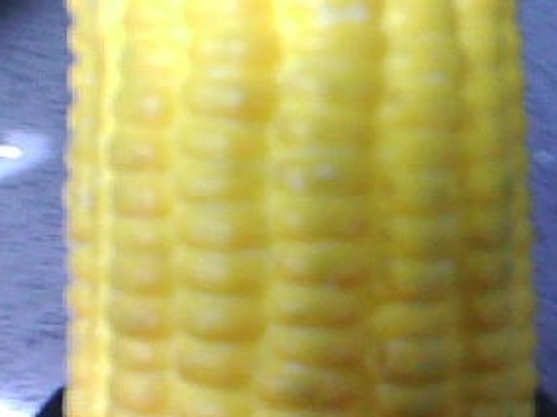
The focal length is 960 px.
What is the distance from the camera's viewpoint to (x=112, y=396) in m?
0.083

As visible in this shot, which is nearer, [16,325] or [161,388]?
[161,388]

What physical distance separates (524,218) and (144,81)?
3.8 cm

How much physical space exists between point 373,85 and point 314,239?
14 millimetres

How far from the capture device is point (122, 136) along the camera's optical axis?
81 mm

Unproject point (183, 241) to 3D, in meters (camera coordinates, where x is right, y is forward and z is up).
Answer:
(-0.008, 0.079, -0.003)

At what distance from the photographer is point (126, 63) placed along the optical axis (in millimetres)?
81

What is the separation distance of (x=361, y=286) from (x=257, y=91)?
0.019 m

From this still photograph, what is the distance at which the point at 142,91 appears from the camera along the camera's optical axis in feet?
0.263

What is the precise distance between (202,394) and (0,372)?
0.779 ft

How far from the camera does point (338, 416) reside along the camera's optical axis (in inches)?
3.17

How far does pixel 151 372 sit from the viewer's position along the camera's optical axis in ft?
0.263

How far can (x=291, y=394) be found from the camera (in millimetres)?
79

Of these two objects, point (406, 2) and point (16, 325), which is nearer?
point (406, 2)

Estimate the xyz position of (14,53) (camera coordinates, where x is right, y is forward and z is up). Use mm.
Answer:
(-87, 317, 51)

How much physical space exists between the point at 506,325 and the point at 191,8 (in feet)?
0.131

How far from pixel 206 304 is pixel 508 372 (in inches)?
1.16

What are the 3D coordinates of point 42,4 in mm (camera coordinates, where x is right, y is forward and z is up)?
(-78, 319, 68)

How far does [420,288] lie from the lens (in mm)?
83

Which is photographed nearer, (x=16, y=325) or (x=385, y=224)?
(x=385, y=224)

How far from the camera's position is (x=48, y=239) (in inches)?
12.08
